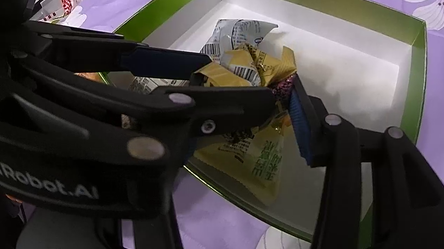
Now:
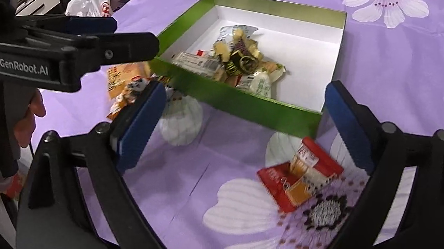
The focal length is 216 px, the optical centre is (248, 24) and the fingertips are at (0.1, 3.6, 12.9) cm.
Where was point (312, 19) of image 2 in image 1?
[368, 22]
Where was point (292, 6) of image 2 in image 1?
out of view
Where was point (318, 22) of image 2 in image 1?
[375, 29]
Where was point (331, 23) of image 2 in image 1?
[396, 34]
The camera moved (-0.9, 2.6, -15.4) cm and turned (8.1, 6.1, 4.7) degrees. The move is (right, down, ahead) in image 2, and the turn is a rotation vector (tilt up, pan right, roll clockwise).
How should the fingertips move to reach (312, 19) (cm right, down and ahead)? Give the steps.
Match in image 1: (368, 22)
Lens distortion: too large to triangulate
Depth by eye ≈ 36.2 cm
Right of the camera ≈ 11.2 cm
Down from the camera ≈ -0.9 cm
From the fingertips = (right, down, depth) - fingertips = (11.2, -0.9, 36.2) - (0.1, 3.6, 12.9) = (11.1, -4.5, 23.3) cm
Would closing now pinch that exact spot? no
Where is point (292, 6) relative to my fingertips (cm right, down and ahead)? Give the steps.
Match in image 1: out of view, so can't triangulate
Depth by eye ≈ 36.9 cm
Right of the camera ≈ 7.7 cm
Down from the camera ≈ -3.1 cm
From the fingertips = (right, down, depth) - fingertips = (7.7, -3.1, 36.9) - (0.1, 3.6, 12.9) = (7.6, -6.7, 24.0) cm
Would closing now pinch that exact spot? no
